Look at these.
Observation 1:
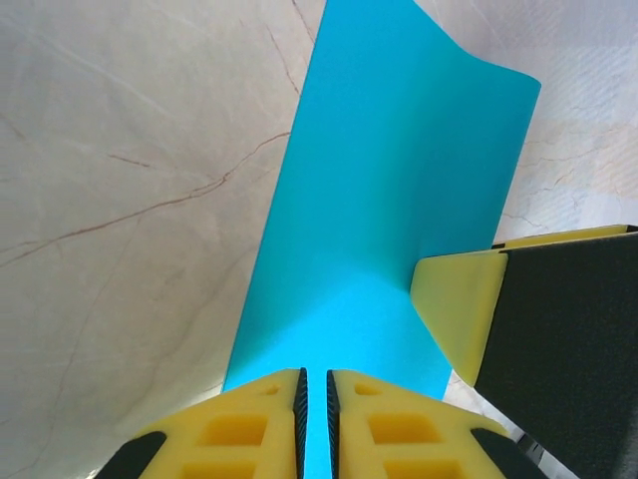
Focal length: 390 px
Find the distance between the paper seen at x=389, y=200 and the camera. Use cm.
11.9
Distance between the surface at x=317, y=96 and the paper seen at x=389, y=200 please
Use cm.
4.2
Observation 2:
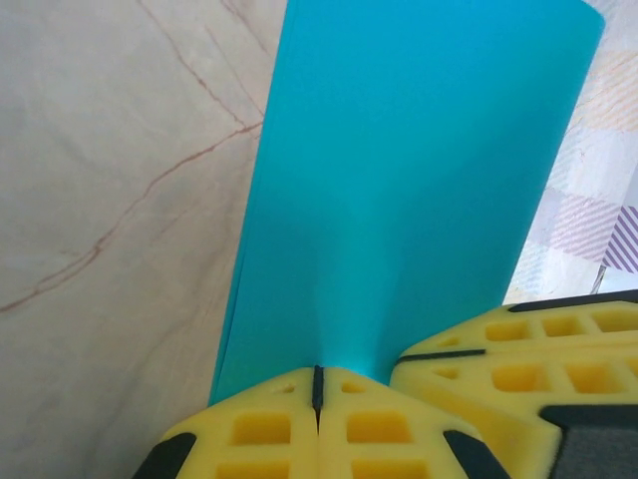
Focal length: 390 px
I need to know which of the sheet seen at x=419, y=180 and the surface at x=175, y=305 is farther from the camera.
sheet seen at x=419, y=180
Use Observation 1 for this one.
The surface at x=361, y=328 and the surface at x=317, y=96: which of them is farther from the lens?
surface at x=361, y=328
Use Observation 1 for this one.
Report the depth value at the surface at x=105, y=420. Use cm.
8.0
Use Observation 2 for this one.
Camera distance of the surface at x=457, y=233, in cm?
9.7
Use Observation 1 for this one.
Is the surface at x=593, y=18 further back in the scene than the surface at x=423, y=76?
yep
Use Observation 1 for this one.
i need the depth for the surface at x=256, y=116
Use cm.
8.1
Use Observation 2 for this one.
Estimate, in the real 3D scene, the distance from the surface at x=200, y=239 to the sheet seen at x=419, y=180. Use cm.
5.0
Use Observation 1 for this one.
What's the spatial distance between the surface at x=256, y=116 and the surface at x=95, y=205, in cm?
3.6
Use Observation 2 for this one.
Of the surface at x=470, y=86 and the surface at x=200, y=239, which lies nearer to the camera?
surface at x=200, y=239
